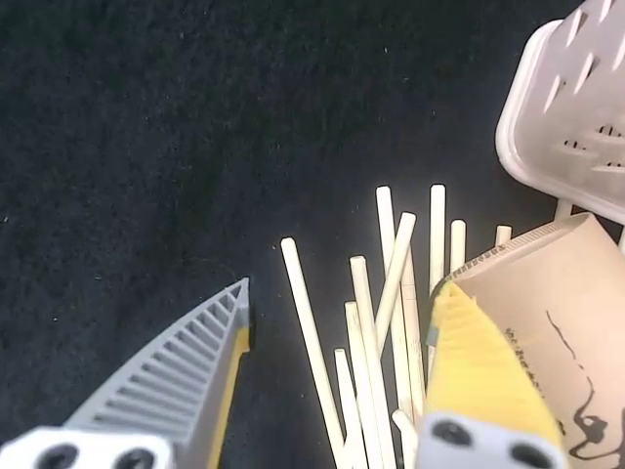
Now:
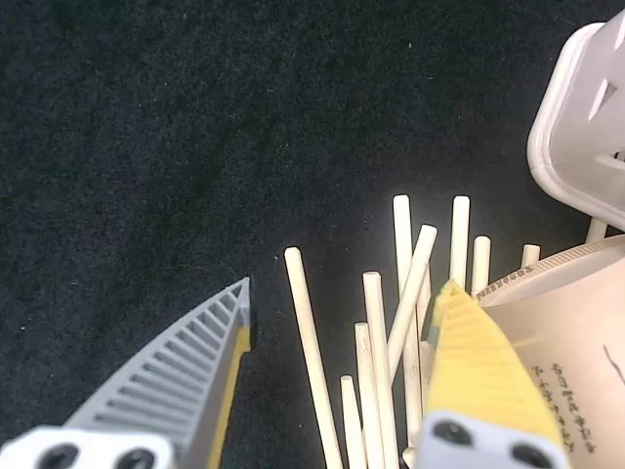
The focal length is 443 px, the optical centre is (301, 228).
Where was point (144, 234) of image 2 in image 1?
[156, 233]
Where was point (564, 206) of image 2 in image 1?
[533, 189]
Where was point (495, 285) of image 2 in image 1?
[471, 263]
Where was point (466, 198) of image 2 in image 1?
[442, 187]
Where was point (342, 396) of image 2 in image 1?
[336, 366]
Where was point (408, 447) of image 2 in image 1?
[398, 410]
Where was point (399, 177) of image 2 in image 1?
[381, 170]
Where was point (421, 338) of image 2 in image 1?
[406, 313]
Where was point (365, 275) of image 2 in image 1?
[352, 259]
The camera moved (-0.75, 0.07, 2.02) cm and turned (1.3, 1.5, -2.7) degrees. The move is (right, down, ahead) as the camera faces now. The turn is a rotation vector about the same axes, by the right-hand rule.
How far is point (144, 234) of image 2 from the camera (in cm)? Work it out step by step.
In image 1: (156, 233)
Lens distortion: small
Corrected for the turn = (156, 233) rotated by (-1.3, -1.5, 2.7) degrees = (143, 236)
Disparity in y = 236 - 234 = 2 px, too small to triangulate
Estimated depth ~ 16.4 cm
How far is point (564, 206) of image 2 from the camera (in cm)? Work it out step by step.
In image 1: (533, 189)
Lens distortion: small
Corrected for the turn = (533, 189) rotated by (-1.3, -1.5, 2.7) degrees = (519, 210)
Disparity in x = 519 - 564 = -45 px
Pixels from centre = 519 - 301 = 218 px
Depth = (focal length * move right - pixels from centre * move ahead) / disparity = (443 * (-0.75) - 218 * 2.02) / (-45) = (-332.25 - 440.36) / (-45) = -772.61 / (-45) = 17.2 cm
